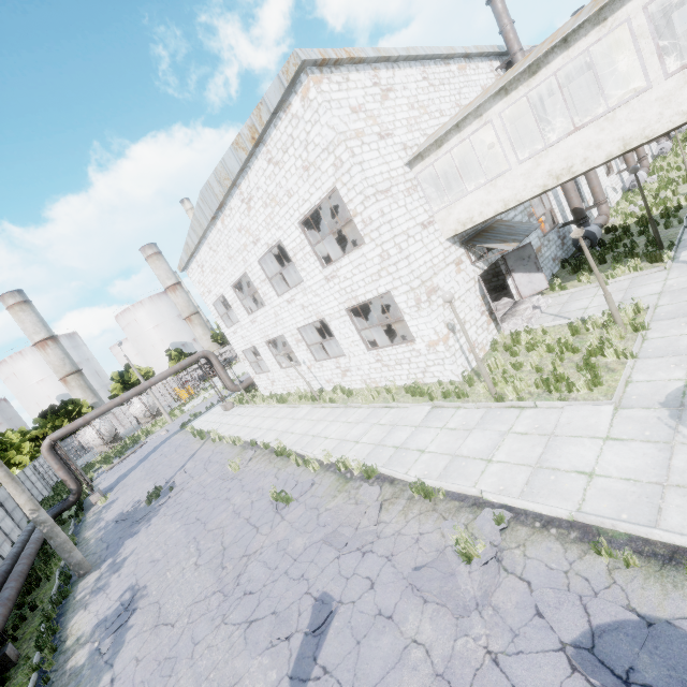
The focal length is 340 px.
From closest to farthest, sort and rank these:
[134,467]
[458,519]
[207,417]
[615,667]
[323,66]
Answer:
1. [615,667]
2. [458,519]
3. [323,66]
4. [134,467]
5. [207,417]

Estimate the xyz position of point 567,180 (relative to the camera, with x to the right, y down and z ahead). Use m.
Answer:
(6.43, -4.67, 9.87)

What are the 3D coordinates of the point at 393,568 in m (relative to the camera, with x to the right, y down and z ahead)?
(0.95, 4.27, 6.52)

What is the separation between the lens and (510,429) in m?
8.41

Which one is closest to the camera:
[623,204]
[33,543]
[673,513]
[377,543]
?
[673,513]

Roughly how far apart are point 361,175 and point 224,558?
12.0 metres

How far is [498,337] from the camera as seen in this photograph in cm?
1381

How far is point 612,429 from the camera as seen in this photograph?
6.86m

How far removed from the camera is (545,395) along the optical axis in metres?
8.93

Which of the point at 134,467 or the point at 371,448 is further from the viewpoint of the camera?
the point at 134,467

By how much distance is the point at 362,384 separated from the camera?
54.5 ft

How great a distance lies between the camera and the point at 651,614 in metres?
4.11

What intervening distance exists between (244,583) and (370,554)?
3479 mm

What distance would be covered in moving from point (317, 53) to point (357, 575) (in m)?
13.6

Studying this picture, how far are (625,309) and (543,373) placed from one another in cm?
299

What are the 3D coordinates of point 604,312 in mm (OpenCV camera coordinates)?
(8186, -958, 10758)

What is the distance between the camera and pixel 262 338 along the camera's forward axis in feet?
71.7

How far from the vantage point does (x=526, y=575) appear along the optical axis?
5207 mm

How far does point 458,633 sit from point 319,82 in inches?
529

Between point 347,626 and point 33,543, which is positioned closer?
point 347,626

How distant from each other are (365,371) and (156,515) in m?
11.3

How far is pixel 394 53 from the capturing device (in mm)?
12250

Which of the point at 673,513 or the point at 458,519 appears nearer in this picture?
the point at 673,513
